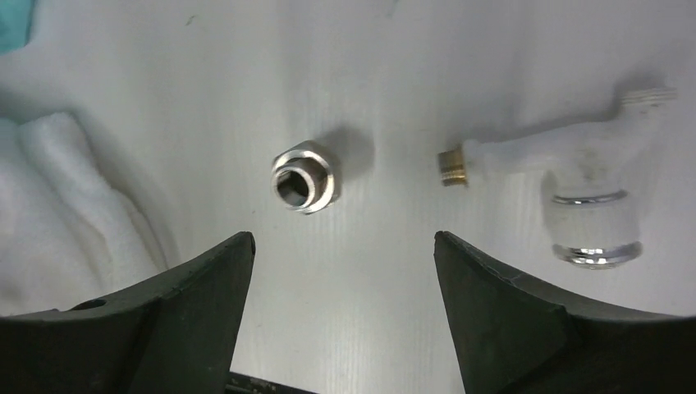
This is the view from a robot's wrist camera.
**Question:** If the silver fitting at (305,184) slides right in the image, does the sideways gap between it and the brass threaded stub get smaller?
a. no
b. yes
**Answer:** b.

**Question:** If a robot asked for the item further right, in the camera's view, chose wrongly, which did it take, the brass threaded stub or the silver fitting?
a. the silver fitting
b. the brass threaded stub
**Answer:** a.

